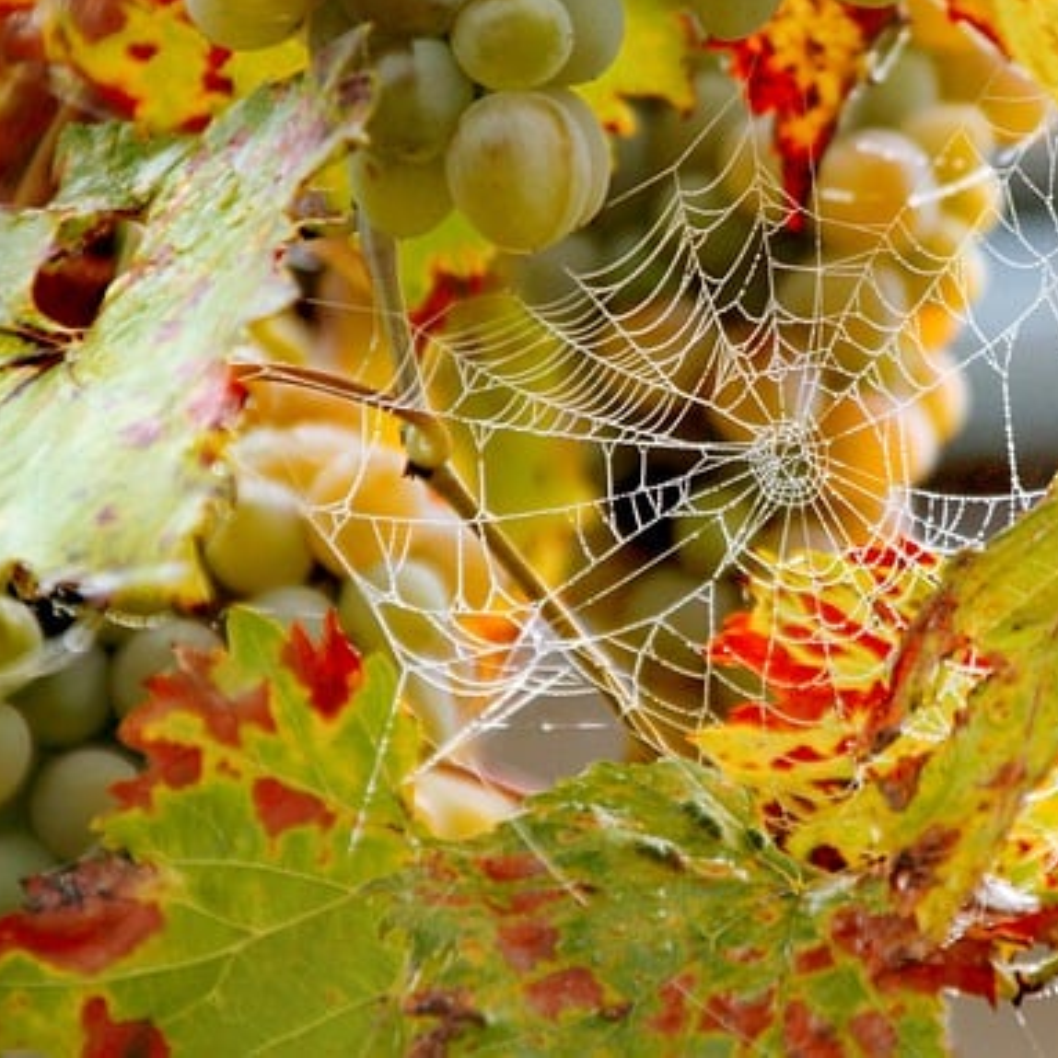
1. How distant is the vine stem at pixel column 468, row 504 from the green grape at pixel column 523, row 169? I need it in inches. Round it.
3 in.
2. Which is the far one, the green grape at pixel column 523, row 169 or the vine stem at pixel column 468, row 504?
The vine stem.
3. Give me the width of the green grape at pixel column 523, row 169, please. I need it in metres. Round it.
0.02 m.
